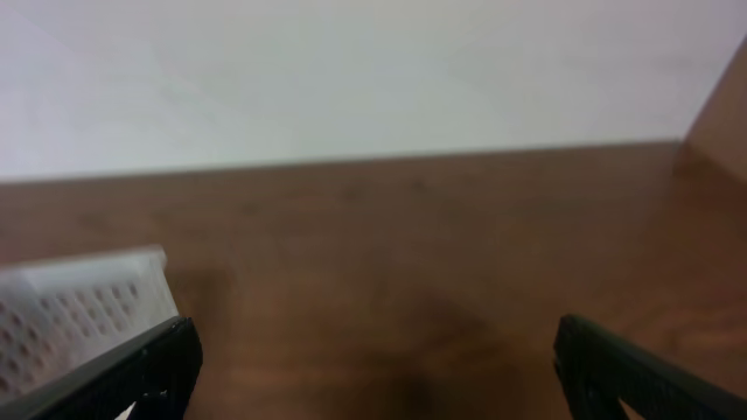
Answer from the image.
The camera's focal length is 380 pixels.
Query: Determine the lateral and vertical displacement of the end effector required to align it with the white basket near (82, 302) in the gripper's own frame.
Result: 23.6 centimeters left, then 12.6 centimeters down
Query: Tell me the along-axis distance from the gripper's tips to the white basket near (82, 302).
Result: ~17.2 centimeters
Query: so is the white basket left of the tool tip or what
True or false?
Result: true
